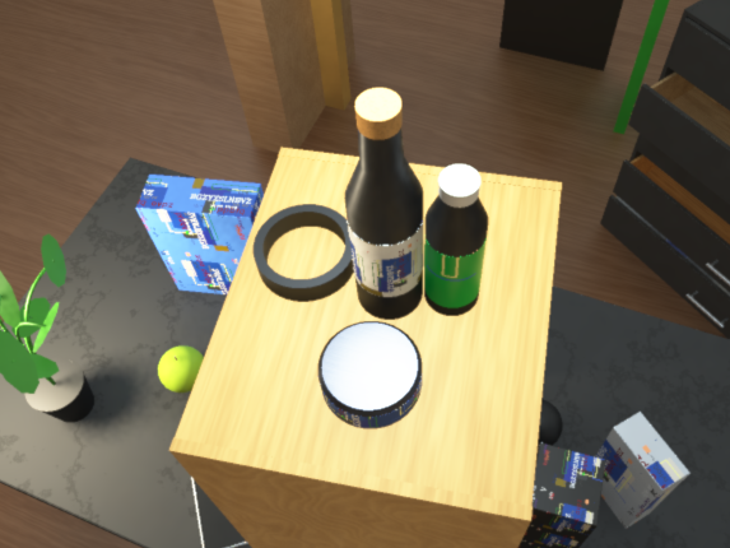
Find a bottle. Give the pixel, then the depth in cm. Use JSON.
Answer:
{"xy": [385, 212], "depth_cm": 52.1}

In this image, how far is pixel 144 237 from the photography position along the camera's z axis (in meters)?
1.27

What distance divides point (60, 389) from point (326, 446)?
60.3 centimetres

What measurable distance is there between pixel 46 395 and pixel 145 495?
198 millimetres

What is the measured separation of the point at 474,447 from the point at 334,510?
0.492ft

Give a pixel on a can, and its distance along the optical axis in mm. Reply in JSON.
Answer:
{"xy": [371, 375], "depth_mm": 578}

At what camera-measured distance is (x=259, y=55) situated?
2.23 m

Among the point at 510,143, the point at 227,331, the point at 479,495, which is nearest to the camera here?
the point at 479,495

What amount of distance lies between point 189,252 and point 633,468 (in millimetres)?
685

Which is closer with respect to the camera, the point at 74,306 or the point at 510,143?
the point at 74,306

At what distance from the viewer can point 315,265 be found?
2.235ft

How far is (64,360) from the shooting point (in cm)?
106.1

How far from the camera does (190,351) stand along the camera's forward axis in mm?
1076

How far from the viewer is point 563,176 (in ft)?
8.12

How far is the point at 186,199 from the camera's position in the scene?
102.3cm

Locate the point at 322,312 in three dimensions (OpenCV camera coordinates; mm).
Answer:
(-38, 35, 653)

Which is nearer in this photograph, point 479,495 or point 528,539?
point 479,495

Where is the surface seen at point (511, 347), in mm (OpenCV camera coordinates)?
(126, 63, 623)

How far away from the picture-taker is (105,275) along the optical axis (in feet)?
4.03

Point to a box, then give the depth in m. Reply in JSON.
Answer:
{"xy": [637, 469], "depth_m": 0.843}
